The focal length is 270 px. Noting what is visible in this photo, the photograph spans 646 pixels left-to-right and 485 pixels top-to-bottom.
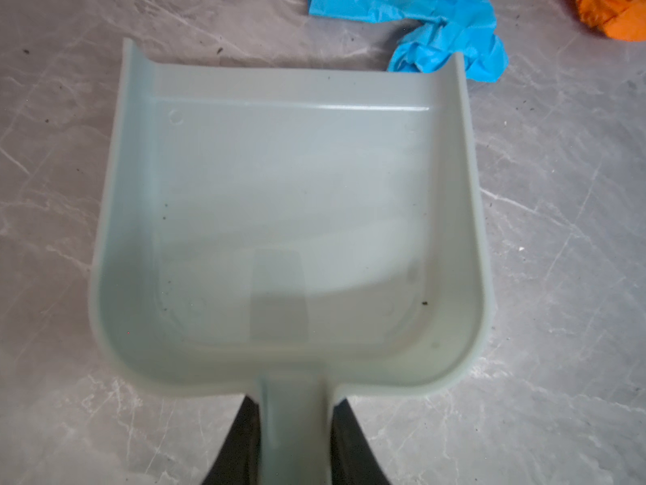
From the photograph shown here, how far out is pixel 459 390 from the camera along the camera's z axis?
7.05 inches

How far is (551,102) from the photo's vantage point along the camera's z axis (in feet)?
0.568

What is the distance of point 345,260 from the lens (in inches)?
4.36

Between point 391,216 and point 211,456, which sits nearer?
point 391,216

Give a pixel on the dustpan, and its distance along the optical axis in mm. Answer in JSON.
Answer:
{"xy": [285, 218], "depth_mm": 109}

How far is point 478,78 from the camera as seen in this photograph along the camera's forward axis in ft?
0.513

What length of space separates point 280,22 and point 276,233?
0.110 metres

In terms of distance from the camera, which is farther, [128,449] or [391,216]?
[128,449]

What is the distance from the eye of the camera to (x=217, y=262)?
4.06 inches

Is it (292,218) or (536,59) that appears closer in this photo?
(292,218)

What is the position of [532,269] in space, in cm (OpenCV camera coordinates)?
(12.7, 1.5, 18.1)

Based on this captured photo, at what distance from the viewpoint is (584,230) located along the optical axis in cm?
18.5

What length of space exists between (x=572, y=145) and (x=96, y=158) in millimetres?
271

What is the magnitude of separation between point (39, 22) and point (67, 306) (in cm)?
13.5

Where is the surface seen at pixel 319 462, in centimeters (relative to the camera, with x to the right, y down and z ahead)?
(-0.1, 5.1, 6.8)

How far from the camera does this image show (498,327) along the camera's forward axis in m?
0.180

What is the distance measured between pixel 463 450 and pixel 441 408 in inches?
1.24

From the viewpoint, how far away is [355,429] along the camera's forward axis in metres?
0.067
